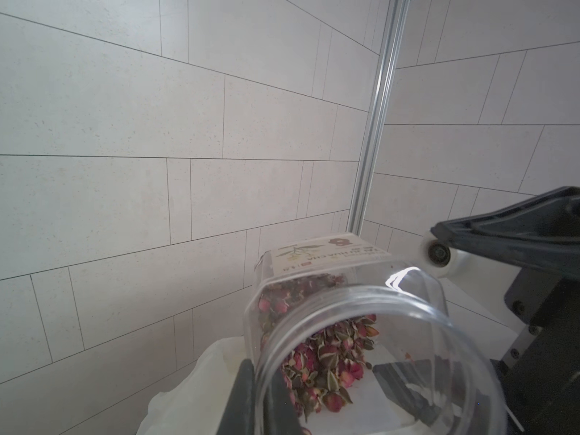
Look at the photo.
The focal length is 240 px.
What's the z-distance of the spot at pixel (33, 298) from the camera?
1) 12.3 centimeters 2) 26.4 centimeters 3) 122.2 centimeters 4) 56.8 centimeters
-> 2
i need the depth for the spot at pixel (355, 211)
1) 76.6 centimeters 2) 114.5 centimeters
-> 1
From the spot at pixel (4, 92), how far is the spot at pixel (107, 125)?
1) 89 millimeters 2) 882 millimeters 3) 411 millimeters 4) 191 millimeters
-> 1
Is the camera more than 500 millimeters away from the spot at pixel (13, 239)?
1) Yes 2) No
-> 2
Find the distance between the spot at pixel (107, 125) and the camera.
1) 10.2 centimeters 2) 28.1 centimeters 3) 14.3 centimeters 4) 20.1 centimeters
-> 2
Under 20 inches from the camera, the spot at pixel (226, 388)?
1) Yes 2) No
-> 1
